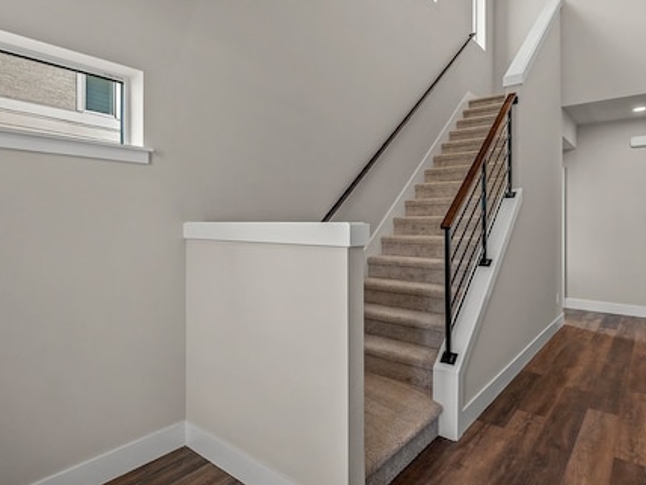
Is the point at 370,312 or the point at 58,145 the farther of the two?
the point at 370,312

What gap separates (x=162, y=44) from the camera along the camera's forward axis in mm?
2081

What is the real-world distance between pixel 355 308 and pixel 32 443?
145cm

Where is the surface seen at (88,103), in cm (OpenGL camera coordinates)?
(-112, 66, -188)

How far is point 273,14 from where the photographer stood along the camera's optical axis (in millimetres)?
2803

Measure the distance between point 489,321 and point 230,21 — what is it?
2.53 m

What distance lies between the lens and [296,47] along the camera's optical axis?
303 cm

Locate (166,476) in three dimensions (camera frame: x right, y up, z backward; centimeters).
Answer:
(-76, -113, -198)

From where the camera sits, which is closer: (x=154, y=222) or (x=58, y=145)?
(x=58, y=145)

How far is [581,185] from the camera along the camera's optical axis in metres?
6.25

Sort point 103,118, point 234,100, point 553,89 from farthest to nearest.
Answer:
point 553,89 → point 234,100 → point 103,118

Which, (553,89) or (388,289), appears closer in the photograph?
(388,289)

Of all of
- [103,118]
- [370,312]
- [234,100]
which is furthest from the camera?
[370,312]

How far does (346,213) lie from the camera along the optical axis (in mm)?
3595

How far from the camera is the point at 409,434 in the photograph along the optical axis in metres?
2.19

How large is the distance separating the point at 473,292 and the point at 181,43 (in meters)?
2.34

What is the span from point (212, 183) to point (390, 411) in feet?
5.22

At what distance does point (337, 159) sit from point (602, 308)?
473 centimetres

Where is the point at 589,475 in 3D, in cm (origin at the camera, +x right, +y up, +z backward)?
(125, -111, -223)

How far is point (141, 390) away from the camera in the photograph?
2.03 m

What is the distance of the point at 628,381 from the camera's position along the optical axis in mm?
3556

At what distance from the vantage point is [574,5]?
5307 millimetres

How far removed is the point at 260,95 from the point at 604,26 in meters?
4.47
